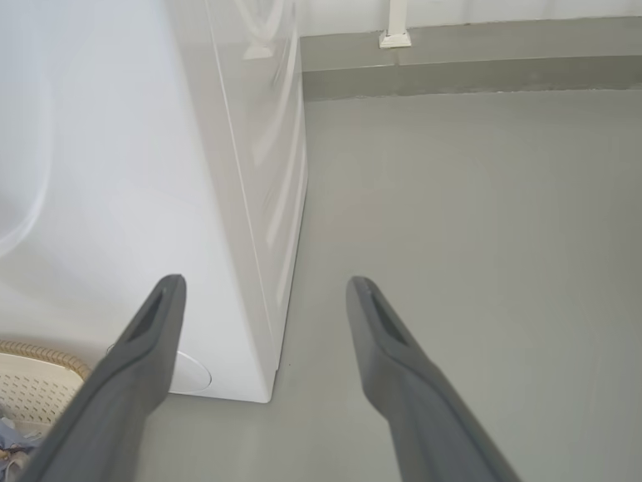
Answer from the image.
Please give distance of the washing machine near [121, 131] from the spot at pixel [175, 36].
59 millimeters

Which one is more distant from the lens: the washing machine near [121, 131] or the spot at pixel [114, 44]?
the washing machine near [121, 131]

What's the distance to the spot at pixel [9, 75] from the camera position?
203 millimeters

the spot at pixel [468, 177] vs the spot at pixel [175, 36], which is further away
the spot at pixel [468, 177]

